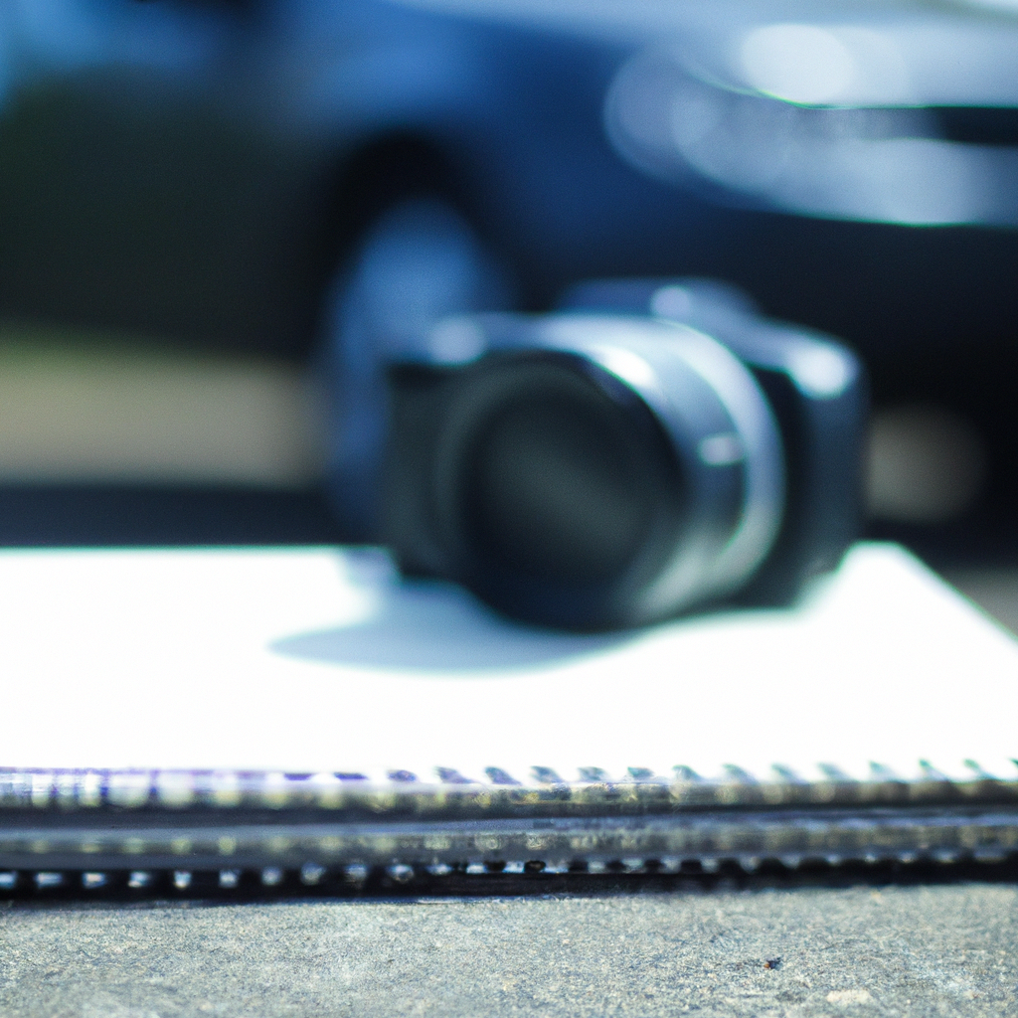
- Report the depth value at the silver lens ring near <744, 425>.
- 39 centimetres
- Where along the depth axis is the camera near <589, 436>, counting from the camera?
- 39 centimetres
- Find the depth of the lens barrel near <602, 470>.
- 39 centimetres
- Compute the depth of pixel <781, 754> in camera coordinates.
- 33 centimetres
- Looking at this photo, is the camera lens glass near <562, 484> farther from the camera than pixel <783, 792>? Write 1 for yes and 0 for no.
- 1
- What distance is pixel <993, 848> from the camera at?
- 33 centimetres
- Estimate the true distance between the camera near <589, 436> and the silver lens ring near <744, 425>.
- 3 centimetres
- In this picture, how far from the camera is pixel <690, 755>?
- 33 centimetres
